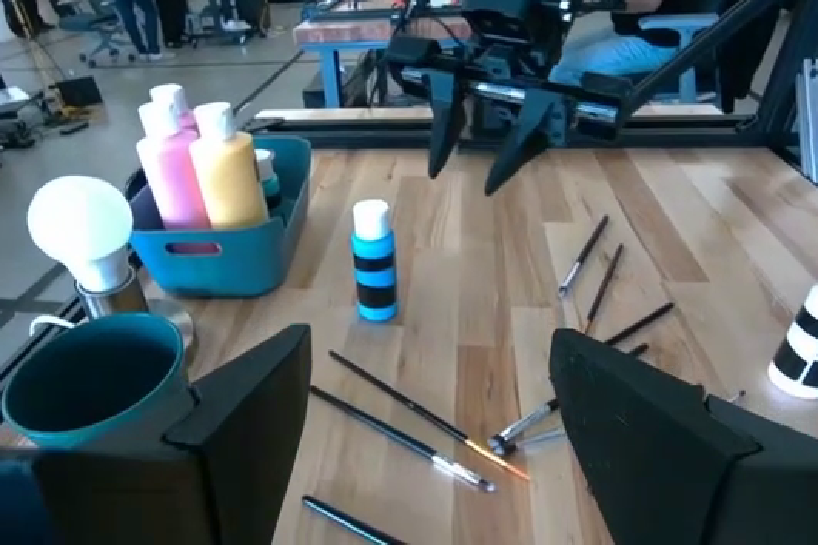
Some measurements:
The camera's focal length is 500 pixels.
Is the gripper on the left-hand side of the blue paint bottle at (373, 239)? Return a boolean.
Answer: False
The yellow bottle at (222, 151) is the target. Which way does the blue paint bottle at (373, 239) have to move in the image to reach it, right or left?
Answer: left
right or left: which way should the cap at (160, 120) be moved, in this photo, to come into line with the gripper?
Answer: right
